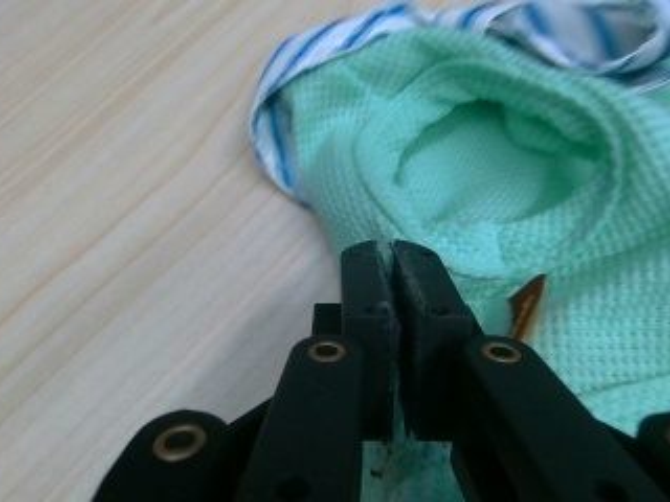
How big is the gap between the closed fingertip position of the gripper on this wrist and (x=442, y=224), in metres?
0.03

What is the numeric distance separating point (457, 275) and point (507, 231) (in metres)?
0.02

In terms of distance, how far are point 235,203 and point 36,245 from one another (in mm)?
66

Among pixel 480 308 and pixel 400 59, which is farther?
pixel 400 59

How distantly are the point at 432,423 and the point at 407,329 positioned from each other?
0.02m

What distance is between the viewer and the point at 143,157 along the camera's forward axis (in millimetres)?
159

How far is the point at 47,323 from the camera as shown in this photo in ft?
0.46

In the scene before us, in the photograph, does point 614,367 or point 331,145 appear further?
point 331,145

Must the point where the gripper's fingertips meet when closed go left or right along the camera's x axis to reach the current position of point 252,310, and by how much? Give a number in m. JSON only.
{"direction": "left", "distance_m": 0.037}

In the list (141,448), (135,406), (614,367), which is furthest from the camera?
(135,406)

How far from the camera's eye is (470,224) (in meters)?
0.12

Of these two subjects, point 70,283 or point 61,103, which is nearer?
point 70,283

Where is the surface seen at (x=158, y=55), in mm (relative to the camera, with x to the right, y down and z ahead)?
(-67, -75, 174)

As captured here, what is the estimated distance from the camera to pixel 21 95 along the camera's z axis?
0.564 feet

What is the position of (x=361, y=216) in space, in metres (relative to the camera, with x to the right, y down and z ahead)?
(0.007, -0.009, 0.118)

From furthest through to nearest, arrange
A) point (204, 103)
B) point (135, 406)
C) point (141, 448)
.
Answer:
point (204, 103)
point (135, 406)
point (141, 448)

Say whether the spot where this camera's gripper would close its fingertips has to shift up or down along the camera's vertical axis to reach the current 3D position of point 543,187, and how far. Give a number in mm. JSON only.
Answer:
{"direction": "up", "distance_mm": 26}

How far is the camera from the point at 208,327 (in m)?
0.14

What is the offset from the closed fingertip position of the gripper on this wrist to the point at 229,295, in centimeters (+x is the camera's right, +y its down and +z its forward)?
(-4.4, 0.6, 2.6)

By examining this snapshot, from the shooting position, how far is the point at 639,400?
0.10m

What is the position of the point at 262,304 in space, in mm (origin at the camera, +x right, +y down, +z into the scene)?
(-22, 16, 138)

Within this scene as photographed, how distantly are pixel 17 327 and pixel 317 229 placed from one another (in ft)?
0.32

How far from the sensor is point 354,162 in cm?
12.5

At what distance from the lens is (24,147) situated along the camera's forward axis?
16.4cm

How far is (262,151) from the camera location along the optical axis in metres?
0.14

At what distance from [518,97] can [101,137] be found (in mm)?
140

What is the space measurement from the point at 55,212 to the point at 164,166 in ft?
0.13
